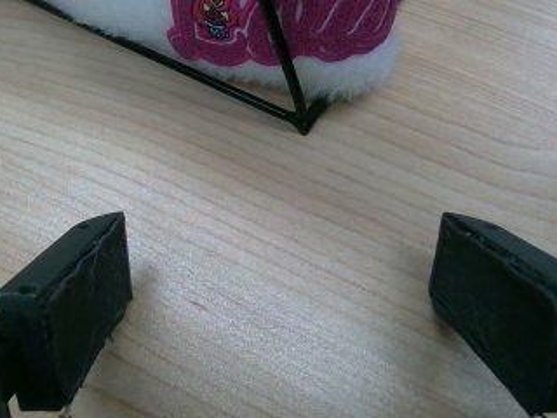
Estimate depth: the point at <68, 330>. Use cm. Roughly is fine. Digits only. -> 6
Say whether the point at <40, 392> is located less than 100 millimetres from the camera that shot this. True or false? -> true
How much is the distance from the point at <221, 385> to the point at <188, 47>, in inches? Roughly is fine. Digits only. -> 4
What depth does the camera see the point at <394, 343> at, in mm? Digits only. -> 99
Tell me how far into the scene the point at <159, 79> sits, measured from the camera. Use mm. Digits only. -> 136
